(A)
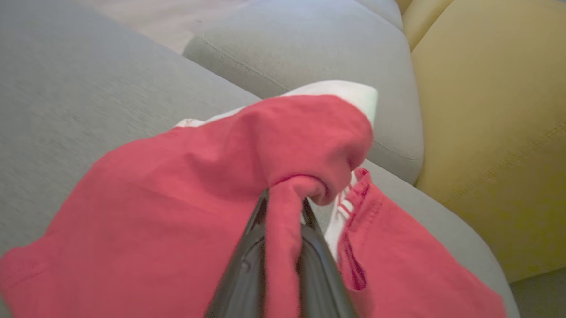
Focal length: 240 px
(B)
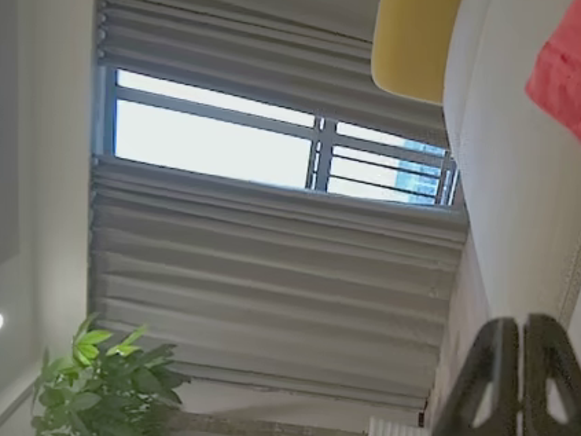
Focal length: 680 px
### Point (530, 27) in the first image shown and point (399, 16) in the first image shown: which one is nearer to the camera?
It's point (530, 27) in the first image shown.

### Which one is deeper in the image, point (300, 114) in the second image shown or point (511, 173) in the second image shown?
Farther: point (300, 114) in the second image shown

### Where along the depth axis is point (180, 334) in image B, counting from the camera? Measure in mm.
Somewhere near 4382 mm.

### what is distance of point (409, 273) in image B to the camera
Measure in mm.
Looks like 4021 mm.

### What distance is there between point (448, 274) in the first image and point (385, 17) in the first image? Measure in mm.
Just about 1477 mm.

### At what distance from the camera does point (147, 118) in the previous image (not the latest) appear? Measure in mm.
221 mm from the camera.

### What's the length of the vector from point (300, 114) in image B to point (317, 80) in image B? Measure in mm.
298 mm or so.

